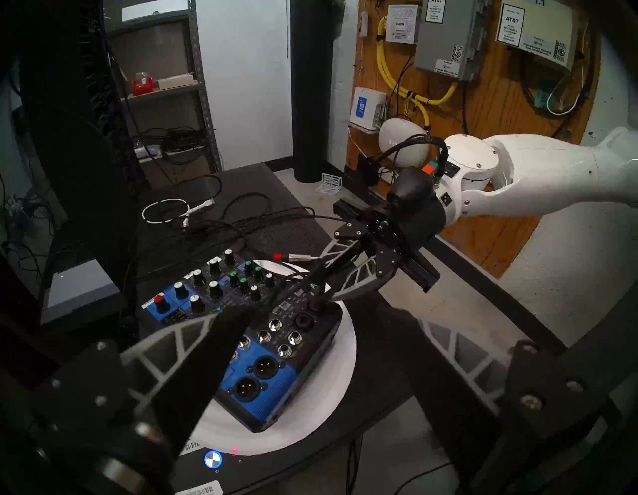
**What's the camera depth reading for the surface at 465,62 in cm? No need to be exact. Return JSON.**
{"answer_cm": 69}

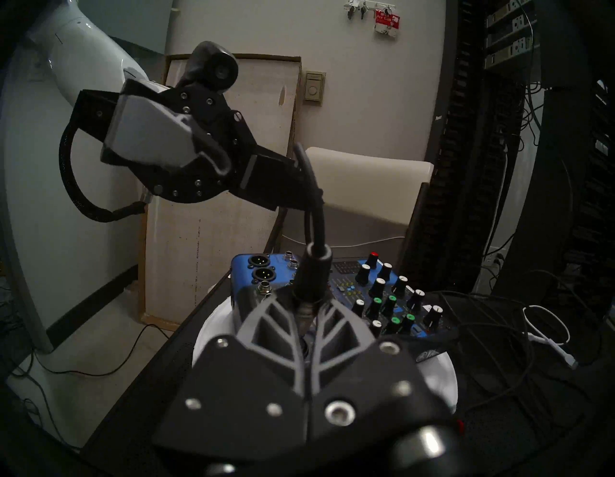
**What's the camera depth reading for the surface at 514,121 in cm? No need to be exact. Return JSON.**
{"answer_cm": 80}

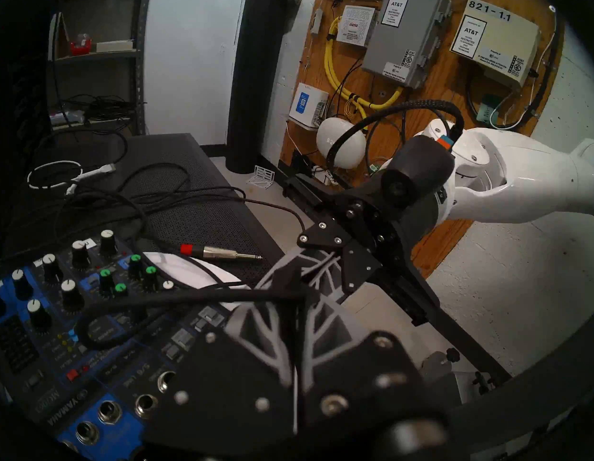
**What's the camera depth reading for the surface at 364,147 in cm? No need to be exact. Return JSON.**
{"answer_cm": 102}

